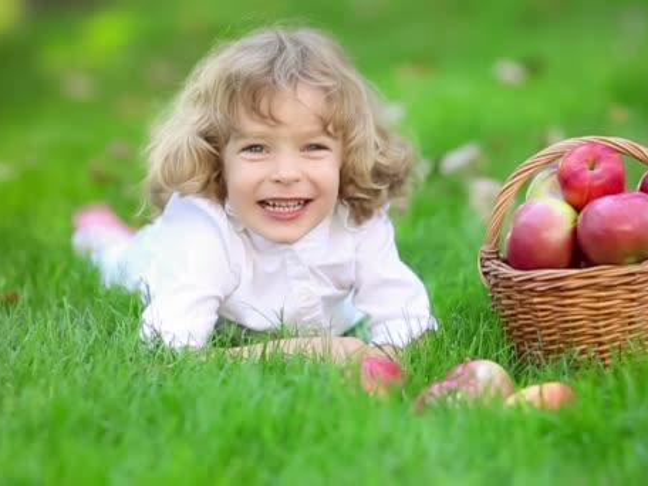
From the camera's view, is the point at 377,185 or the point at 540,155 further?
the point at 377,185

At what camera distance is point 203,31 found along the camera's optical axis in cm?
847

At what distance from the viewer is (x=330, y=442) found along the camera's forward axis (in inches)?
70.3

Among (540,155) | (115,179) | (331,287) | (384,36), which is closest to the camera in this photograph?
(540,155)

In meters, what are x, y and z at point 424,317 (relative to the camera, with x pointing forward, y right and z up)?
(2.68, 0.27, -0.20)

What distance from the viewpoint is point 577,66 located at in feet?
19.1

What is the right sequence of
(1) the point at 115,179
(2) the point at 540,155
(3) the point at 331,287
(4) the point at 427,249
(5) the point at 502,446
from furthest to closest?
(1) the point at 115,179 → (4) the point at 427,249 → (3) the point at 331,287 → (2) the point at 540,155 → (5) the point at 502,446

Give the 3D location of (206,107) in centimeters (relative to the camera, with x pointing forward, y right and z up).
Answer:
(271, -31, 36)

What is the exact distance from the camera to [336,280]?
2.87 meters

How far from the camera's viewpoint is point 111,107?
705cm

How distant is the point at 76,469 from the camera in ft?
5.40

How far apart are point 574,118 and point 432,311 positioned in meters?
2.49

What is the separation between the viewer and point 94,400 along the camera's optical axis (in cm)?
200

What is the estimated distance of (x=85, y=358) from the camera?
7.59 feet

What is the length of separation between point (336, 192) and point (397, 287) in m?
0.34

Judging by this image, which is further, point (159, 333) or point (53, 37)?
point (53, 37)

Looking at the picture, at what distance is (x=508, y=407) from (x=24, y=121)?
223 inches

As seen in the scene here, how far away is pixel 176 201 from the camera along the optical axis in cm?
283

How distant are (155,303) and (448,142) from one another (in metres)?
2.55

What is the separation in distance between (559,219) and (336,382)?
0.66m

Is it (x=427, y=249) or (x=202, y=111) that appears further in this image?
(x=427, y=249)

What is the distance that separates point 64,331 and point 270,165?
0.65 metres

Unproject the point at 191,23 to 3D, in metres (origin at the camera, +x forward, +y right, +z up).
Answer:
(8.68, -1.14, 1.89)
